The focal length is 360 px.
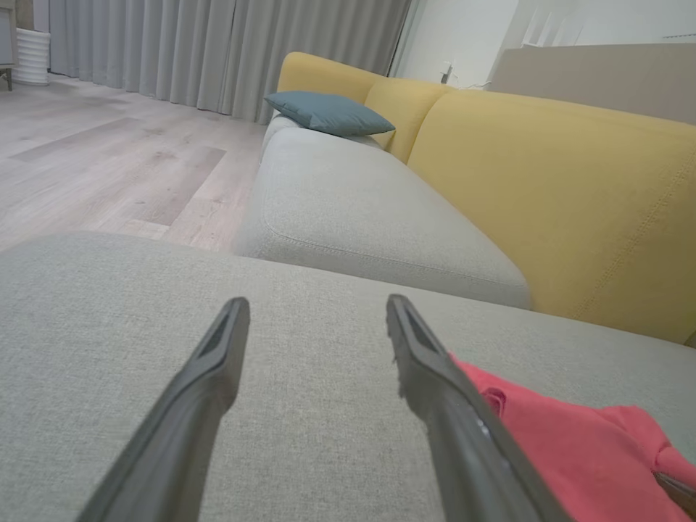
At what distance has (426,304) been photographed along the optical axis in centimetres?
41.6

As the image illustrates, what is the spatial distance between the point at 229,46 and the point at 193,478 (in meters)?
3.808

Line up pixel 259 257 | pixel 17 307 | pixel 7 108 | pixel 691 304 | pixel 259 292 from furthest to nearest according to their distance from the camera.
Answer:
1. pixel 7 108
2. pixel 691 304
3. pixel 259 257
4. pixel 259 292
5. pixel 17 307

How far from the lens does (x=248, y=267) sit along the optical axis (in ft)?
1.287

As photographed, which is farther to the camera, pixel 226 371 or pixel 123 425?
pixel 123 425

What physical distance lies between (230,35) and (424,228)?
3.307 m

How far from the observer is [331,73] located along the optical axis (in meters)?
2.588

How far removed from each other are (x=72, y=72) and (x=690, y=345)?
437.5 centimetres

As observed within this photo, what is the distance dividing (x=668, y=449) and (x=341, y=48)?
3.711 meters

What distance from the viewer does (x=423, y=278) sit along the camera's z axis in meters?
0.626

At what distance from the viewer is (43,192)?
109.9cm

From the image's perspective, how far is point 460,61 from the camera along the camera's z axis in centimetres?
203.9

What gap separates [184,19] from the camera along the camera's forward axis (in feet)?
9.788

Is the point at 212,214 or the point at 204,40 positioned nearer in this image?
the point at 212,214

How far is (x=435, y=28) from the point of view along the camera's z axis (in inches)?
98.62

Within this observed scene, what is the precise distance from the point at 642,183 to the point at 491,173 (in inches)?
16.43

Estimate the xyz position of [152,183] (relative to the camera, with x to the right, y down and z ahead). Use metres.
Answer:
(-0.818, -0.326, 1.423)

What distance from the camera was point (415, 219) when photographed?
0.731 m

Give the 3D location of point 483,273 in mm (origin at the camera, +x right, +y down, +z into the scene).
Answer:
(245, 24, 668)

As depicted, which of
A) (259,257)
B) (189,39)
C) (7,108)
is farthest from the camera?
(189,39)

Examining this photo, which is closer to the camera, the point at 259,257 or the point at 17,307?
the point at 17,307

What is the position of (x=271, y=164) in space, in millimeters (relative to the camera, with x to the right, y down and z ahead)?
(-201, -252, 924)

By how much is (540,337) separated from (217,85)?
3.639 metres
